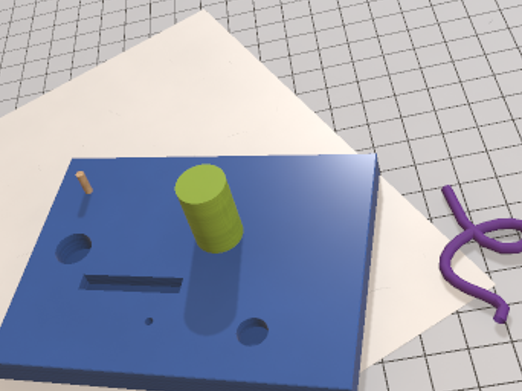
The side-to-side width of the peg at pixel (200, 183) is 2.7 cm.
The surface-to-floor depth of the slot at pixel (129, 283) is 0.9 cm.
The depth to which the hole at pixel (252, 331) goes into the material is 0.8 cm.
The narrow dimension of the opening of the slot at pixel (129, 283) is 1.0 cm.
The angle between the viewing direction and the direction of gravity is 42 deg.
